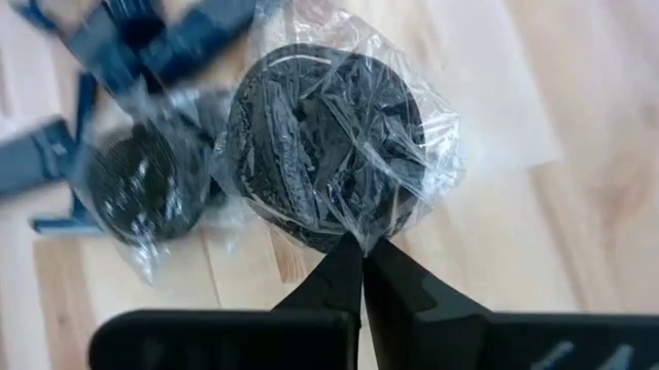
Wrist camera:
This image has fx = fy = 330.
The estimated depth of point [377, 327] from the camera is 84 mm.
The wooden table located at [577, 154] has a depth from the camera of 184 mm.
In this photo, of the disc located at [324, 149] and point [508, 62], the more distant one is point [508, 62].
